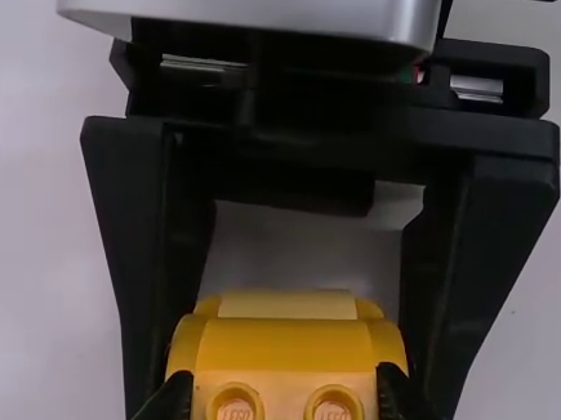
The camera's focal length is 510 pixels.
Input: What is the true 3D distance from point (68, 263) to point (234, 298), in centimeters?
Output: About 7.4 cm
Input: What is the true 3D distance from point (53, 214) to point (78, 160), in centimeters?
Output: About 2.4 cm
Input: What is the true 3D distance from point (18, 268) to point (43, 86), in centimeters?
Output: About 8.4 cm
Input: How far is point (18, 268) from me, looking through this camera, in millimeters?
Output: About 159 mm
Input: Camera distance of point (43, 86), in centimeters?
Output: About 20.5 cm
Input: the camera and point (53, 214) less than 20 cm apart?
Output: Yes
